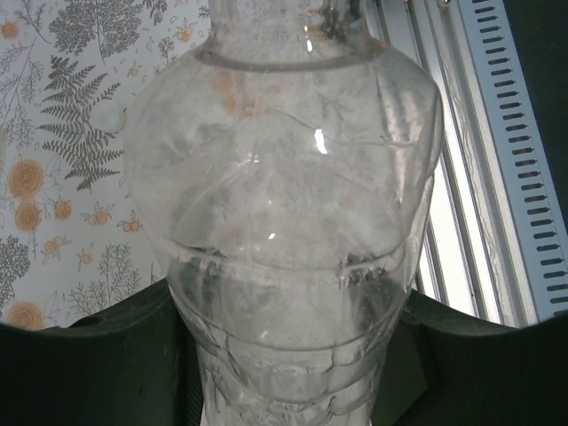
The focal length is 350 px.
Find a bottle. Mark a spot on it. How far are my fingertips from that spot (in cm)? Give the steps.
Where the fingertips would meet: at (283, 257), depth ≈ 14.9 cm
Bottle: at (282, 146), depth ≈ 33.6 cm
Ahead = object depth - fingertip depth = 33.6 - 14.9 = 18.7 cm
Right of the fingertips ≈ 0.1 cm
Down from the fingertips ≈ -8.3 cm
Straight-line distance = sqrt(ahead^2 + right^2 + down^2) = sqrt(18.7^2 + 0.1^2 + (-8.3)^2) = 20.5 cm
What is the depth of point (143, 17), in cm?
37.1
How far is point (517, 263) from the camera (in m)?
0.300
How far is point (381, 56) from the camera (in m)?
0.358
